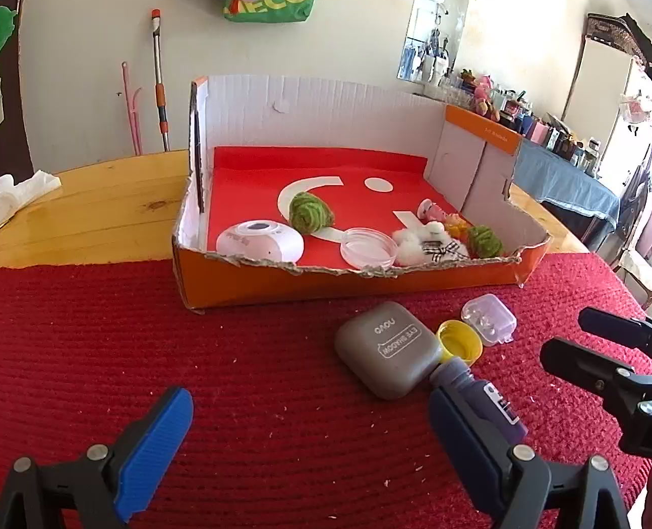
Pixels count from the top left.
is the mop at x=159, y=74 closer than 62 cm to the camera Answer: No
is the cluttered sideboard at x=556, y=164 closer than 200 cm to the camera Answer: Yes
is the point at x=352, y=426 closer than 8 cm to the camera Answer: No
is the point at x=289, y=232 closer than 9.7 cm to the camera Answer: No
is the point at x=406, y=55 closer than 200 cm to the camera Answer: Yes
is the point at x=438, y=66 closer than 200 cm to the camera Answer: Yes
